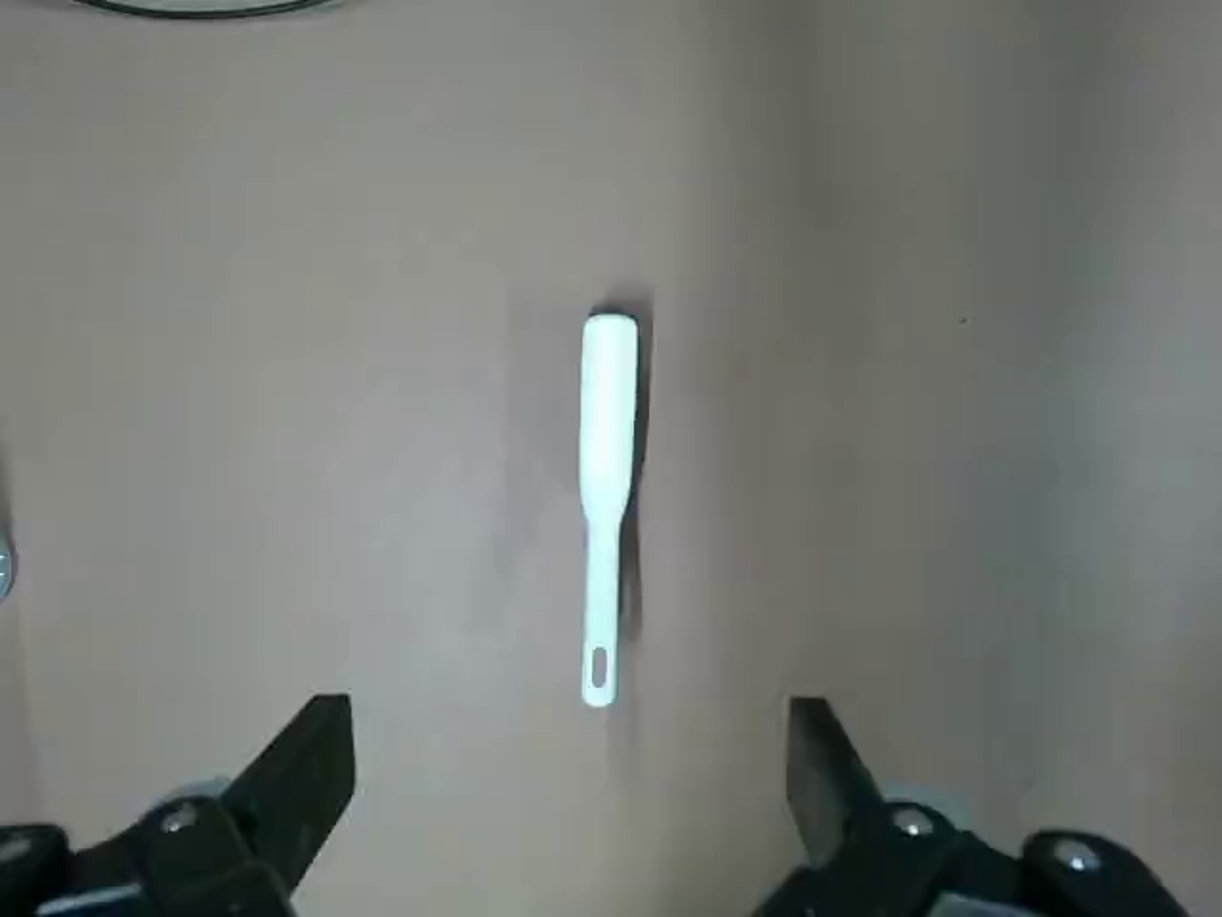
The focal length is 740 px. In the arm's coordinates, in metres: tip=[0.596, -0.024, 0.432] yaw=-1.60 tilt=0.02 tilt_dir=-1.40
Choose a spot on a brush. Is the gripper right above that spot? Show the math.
Brush: at (606, 501)
Spot straight below the gripper: (601, 474)
Error right in the image ≈ 0.004 m
Error up in the image ≈ -0.020 m
Image right, in the arm's axes = (cos(yaw), sin(yaw)) = (cos(-1.60), sin(-1.60)) = (-0.029, -1.000)
Image up, in the arm's axes = (-sin(yaw), cos(yaw)) = (1.000, -0.029)
Move = error right · image right + error up · image up = 0.004 · (-0.029, -1.000) + (-0.020) · (1.000, -0.029) = (-0.020, -0.003) m
Goal = tip + move = (0.596, -0.024) + (-0.020, -0.003) = (0.576, -0.027) m
Length of the move = √((-0.020)² + (-0.003)²) = 0.02022 m
Lined up (within 0.02 m)? 0.02022 ≥ 0.02, so no
